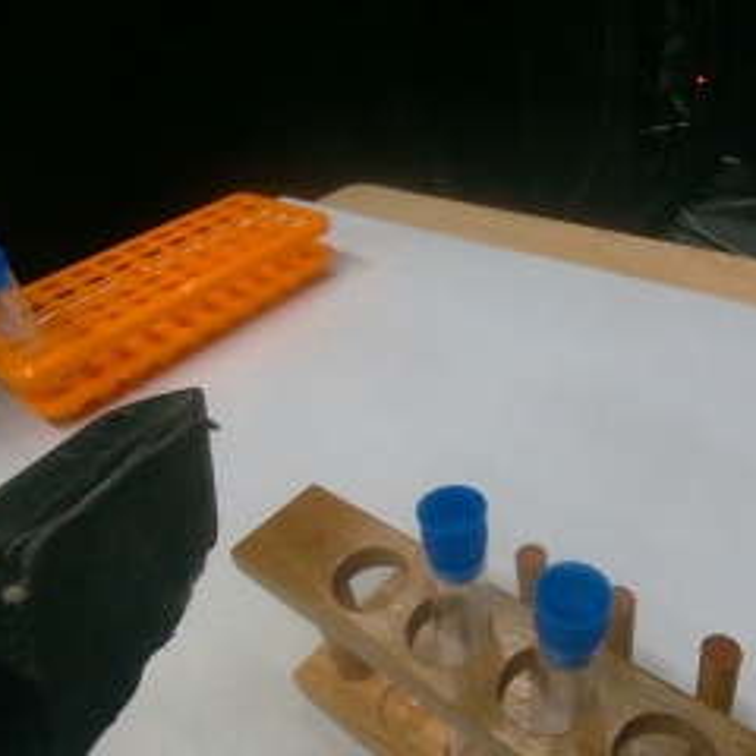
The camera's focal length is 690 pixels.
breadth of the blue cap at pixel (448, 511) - 1.4 cm
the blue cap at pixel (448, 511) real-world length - 2.2 cm
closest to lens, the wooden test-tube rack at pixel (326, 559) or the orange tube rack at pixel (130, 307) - The wooden test-tube rack
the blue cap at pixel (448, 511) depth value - 15.7 cm
